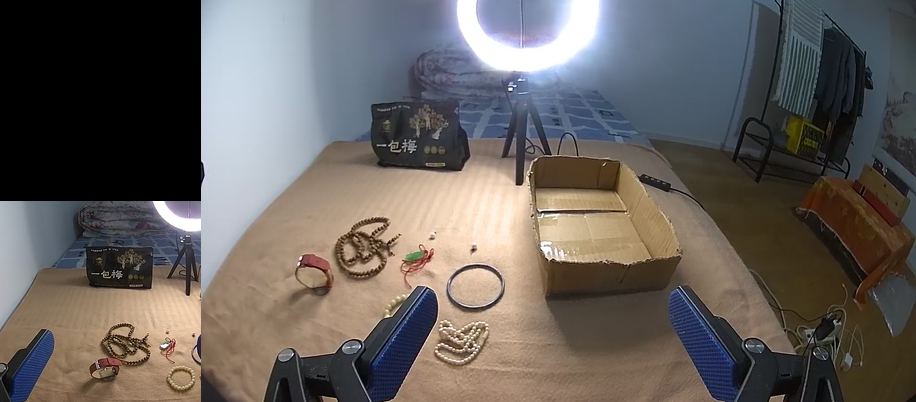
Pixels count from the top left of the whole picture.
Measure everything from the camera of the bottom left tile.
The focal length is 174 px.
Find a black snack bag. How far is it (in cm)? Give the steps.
Pixel: (120, 268)
Edges: (86, 266), (152, 268)
Size in pixels = √((152 − 86)² + (268 − 266)²) = 66 px
Real size ≈ 23.5 cm
Distance from the camera = focal length × real size ÷ size in pixels = 174 × 23.5 ÷ 66 = 62.0 cm
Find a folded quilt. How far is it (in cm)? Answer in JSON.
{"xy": [120, 215], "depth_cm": 124.1}
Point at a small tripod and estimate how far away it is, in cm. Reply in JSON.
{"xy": [189, 266], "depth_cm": 57.5}
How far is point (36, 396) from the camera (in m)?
0.262
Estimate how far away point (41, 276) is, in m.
0.691
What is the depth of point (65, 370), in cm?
33.0
